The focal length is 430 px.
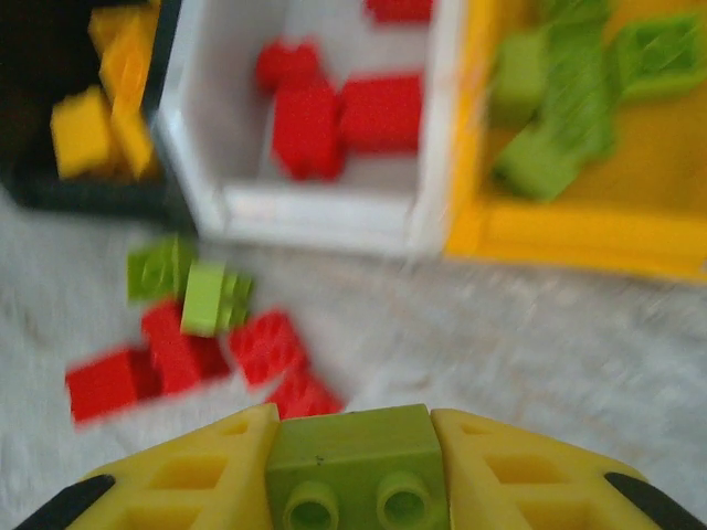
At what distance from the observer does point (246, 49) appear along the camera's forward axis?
22.7 cm

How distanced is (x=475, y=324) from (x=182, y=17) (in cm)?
19.5

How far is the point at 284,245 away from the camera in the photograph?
244 millimetres

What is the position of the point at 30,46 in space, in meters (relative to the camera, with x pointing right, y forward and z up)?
(-0.181, 0.239, 0.122)

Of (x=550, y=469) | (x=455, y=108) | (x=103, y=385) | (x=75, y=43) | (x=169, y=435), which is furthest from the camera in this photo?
(x=75, y=43)

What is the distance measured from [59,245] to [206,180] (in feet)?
0.468

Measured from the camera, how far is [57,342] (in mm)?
264

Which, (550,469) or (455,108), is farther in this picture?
(455,108)

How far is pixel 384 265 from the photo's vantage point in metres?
0.230

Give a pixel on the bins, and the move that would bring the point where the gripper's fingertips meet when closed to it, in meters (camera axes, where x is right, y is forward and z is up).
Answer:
(322, 211), offset (-0.016, 0.103, 0.060)

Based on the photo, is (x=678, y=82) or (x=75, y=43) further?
(x=75, y=43)

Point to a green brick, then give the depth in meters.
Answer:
(351, 474), 0.074 meters

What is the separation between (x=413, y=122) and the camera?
20.3 centimetres

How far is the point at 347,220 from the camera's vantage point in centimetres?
19.5

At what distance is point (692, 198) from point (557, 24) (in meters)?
0.104

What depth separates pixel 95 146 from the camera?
0.238 metres

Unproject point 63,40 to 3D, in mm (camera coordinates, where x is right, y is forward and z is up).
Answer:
(-174, 255, 135)

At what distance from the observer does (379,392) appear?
221mm

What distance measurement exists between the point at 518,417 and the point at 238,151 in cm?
19.6
